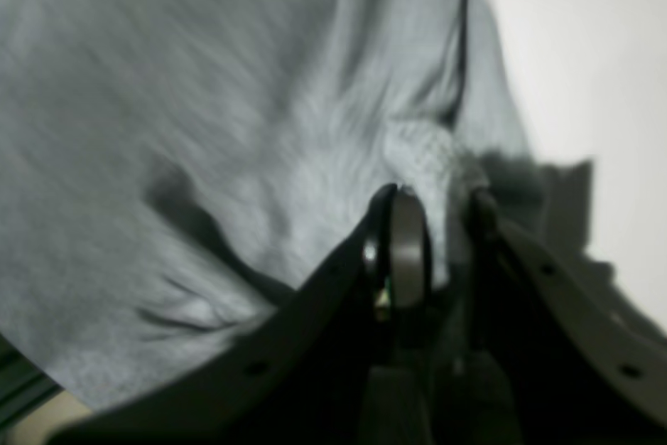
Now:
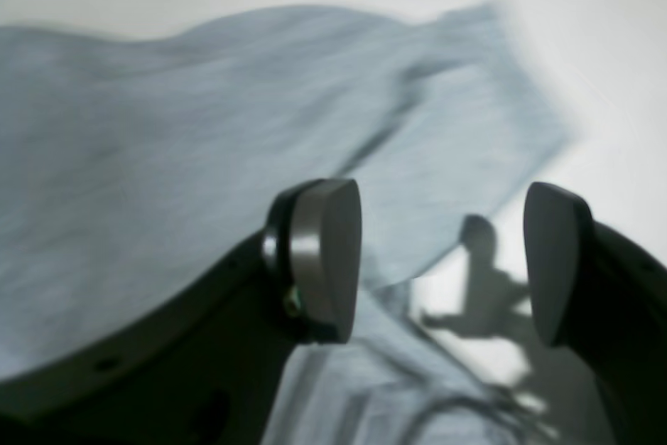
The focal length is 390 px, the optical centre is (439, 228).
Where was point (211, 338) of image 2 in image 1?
on the gripper
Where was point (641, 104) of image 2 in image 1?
out of view
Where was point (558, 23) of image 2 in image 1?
out of view
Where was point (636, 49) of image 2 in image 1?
out of view
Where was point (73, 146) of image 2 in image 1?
out of view
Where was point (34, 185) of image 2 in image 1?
out of view
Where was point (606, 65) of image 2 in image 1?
out of view
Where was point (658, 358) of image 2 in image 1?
on the gripper
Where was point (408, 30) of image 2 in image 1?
out of view
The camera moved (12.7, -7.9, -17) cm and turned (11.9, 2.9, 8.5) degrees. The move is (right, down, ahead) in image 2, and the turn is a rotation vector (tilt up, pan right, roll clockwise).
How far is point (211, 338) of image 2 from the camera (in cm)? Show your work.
Match in image 1: it moves with the camera, so can't triangulate
Depth ≈ 6.5 cm
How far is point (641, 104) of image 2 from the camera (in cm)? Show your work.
Match in image 1: out of view, so can't triangulate
Depth ≈ 28.6 cm
